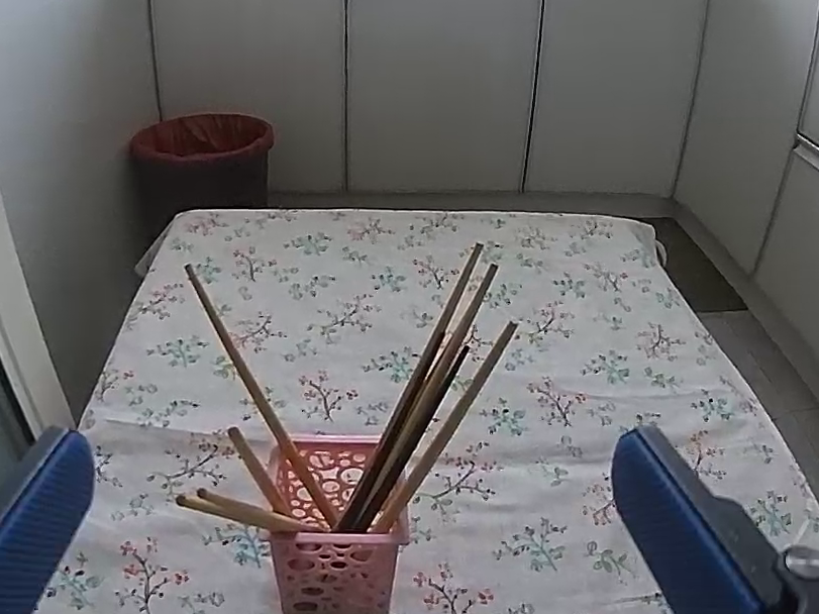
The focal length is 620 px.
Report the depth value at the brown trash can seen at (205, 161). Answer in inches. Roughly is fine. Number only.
39

